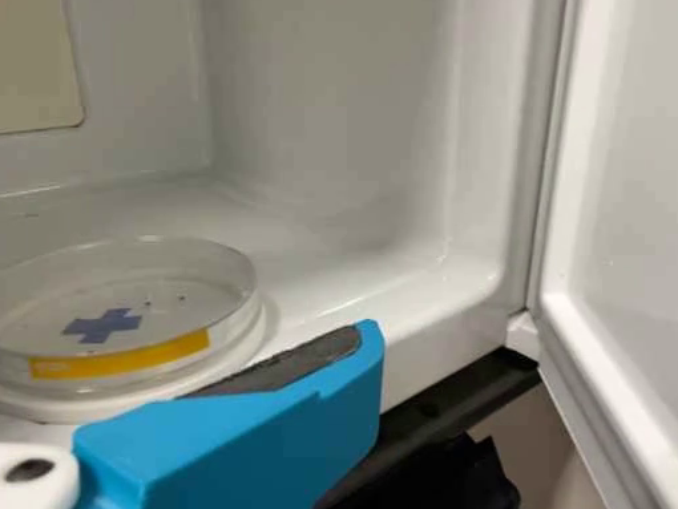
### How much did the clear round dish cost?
The photo doesn't show what the dish cost, so I can't tell.

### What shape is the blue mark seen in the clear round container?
Cross

### Say the depth of the point at (x=552, y=37). In inches, please.
Approx. 8.6 in.

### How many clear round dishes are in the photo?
One

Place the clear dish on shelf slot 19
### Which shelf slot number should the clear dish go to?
Shelf slot 19

### The dish at (x=107, y=324) — depth (inches)?
Approx. 8.8 in.

### Judging from the image, how far is the dish at (x=107, y=324) from the point at (x=593, y=152) (inches)?
Approx. 7.2 in.

